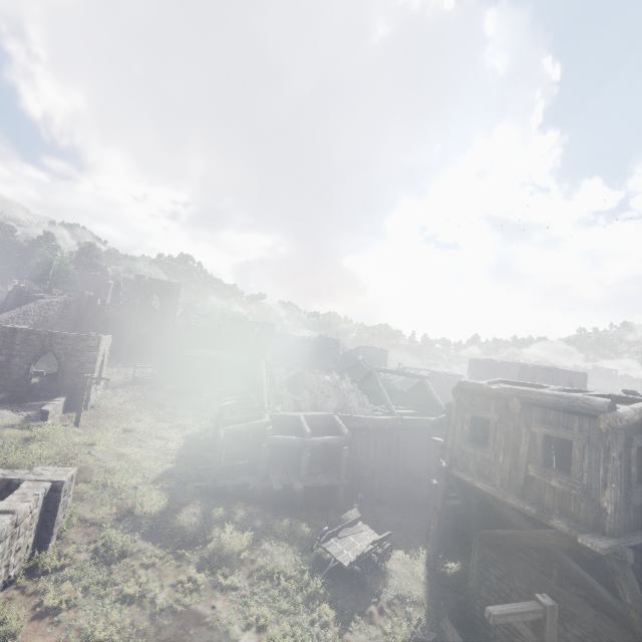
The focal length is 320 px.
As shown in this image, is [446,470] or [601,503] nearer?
[601,503]

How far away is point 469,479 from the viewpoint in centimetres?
1039

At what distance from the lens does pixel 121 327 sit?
43.4 meters

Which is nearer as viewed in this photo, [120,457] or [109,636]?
[109,636]

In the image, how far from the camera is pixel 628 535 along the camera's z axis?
287 inches

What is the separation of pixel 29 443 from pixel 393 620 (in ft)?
60.3

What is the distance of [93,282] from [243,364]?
44.3m

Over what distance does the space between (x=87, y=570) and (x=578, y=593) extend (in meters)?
14.9

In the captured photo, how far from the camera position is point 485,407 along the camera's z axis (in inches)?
416

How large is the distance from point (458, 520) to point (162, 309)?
42.9 metres

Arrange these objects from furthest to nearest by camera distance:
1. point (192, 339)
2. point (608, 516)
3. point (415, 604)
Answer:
point (192, 339) > point (415, 604) > point (608, 516)

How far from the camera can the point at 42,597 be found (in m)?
9.23

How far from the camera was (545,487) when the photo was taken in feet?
28.0

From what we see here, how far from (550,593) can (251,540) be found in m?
10.3

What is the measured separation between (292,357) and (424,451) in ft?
194

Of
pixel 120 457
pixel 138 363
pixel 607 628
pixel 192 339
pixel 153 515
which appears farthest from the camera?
pixel 192 339

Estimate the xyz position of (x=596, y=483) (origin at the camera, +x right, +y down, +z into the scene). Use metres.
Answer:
(6.50, 3.82, 7.58)

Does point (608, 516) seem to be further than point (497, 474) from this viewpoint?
No

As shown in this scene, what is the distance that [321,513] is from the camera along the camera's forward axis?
16906 millimetres

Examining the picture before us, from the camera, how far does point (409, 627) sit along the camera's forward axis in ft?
36.5

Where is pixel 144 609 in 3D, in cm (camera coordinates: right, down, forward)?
(-526, 861, 959)

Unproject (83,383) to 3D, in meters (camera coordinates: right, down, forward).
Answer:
(-15.49, 4.09, 20.95)

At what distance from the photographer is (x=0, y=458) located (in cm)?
1441
